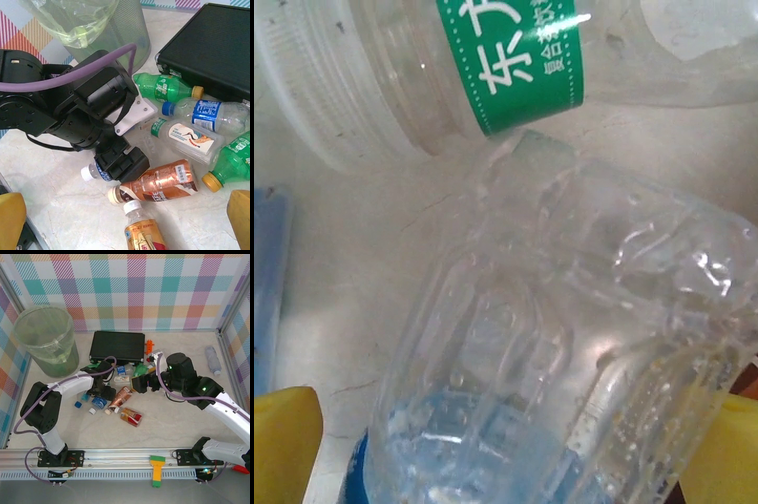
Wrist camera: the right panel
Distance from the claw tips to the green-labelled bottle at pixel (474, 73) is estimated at 6.9 cm.
